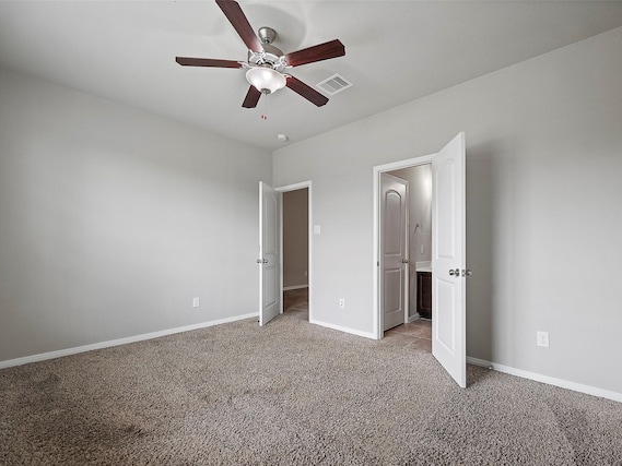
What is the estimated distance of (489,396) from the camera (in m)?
2.11

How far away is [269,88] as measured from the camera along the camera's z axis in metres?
2.27

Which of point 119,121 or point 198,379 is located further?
point 119,121

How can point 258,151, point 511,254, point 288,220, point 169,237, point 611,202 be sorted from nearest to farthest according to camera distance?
point 611,202 → point 511,254 → point 169,237 → point 258,151 → point 288,220

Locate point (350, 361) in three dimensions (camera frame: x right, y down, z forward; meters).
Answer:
(0.38, 1.23, 2.82)

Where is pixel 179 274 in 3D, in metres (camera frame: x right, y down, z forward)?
(-1.67, 0.53, 3.89)

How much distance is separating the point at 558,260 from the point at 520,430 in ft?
4.30

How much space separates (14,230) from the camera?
2851mm

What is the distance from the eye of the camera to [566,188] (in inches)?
88.0

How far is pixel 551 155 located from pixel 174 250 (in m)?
4.07

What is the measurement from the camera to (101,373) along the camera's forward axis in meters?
2.66

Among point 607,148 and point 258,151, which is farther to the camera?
point 258,151

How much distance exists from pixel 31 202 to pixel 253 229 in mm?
2488

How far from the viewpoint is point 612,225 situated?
2.04 metres

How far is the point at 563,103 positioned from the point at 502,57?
612mm

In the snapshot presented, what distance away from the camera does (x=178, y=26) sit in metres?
2.18

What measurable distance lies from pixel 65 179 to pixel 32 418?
218cm

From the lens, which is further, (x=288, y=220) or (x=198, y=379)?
(x=288, y=220)

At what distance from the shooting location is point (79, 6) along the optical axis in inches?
80.0

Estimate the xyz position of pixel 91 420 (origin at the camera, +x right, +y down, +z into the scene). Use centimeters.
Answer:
(-139, 120, 196)

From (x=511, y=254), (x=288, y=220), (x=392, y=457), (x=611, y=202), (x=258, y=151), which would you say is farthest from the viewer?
(x=288, y=220)

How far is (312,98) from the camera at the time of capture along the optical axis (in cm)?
250

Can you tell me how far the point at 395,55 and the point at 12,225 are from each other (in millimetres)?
3707
